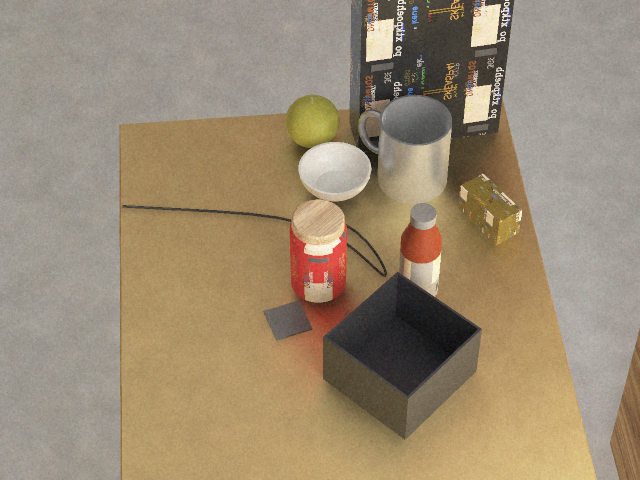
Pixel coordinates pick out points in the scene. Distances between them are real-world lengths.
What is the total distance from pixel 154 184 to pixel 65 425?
989 millimetres

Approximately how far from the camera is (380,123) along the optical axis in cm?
186.6

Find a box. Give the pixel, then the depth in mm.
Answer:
(489, 209), 1855 mm

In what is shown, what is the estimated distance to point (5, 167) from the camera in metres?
3.241

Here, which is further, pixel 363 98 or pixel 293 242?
pixel 363 98

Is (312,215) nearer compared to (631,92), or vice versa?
(312,215)

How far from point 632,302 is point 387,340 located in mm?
1333

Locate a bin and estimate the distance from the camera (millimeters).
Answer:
(401,354), 1759 millimeters

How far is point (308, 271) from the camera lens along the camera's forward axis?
1766 millimetres

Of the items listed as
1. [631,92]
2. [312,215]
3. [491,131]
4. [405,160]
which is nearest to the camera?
[312,215]

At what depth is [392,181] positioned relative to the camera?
6.246ft

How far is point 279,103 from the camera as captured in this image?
11.053 ft

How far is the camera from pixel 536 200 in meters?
3.171

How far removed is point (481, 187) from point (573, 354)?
3.622ft

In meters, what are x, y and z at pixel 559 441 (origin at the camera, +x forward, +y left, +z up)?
(1.682, -0.272, -0.229)

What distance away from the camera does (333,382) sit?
5.664 feet

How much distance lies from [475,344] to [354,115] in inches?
16.29

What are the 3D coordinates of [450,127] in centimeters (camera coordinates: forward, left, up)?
(186.1, -16.4, 14.1)

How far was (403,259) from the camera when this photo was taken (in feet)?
5.732
